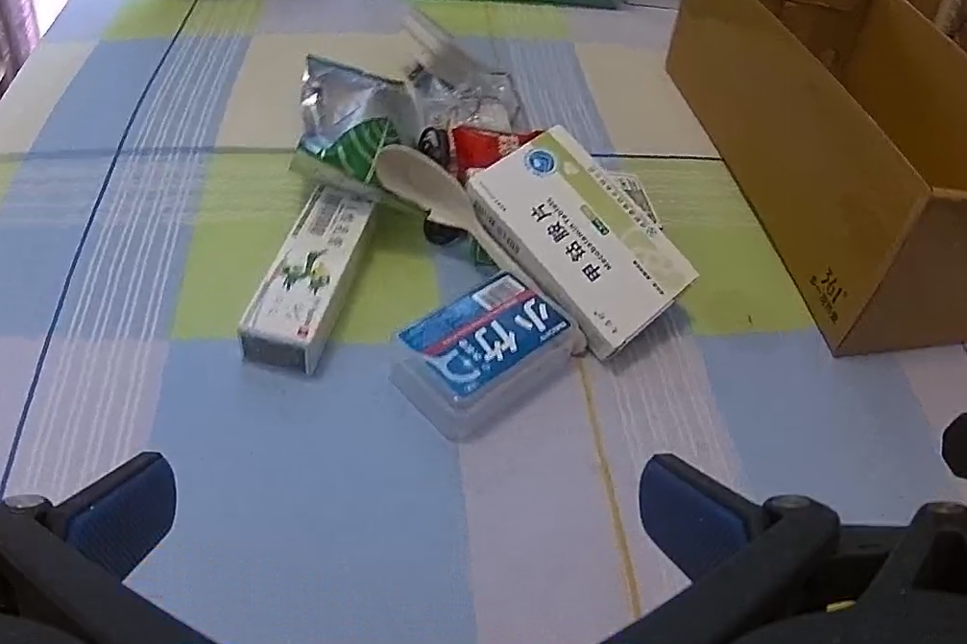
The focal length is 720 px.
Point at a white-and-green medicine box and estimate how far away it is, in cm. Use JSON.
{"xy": [580, 243], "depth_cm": 36.8}
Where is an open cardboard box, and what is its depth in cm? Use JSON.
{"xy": [876, 164], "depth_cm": 32.7}
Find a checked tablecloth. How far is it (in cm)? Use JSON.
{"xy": [60, 270], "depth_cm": 39.3}
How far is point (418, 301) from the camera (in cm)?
39.4
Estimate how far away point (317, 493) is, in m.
0.307
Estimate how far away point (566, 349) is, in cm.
35.5
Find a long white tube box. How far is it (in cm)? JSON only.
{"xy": [311, 274], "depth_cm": 36.5}
